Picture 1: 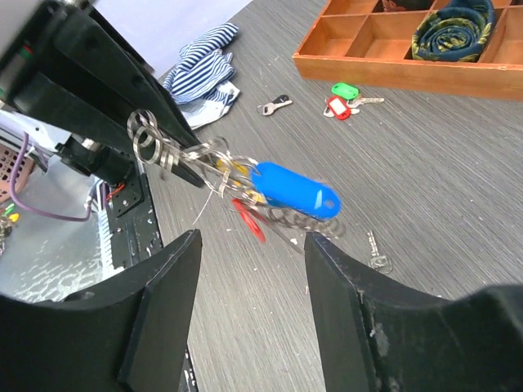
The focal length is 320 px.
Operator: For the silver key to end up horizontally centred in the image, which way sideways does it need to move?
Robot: left
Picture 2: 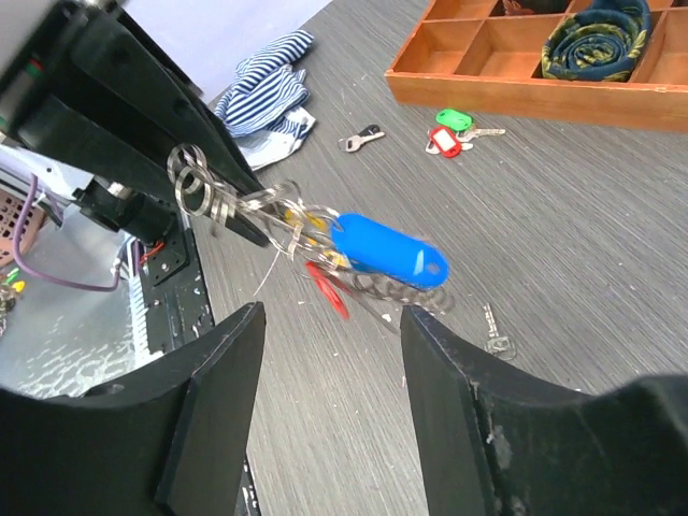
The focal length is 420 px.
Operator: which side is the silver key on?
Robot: right
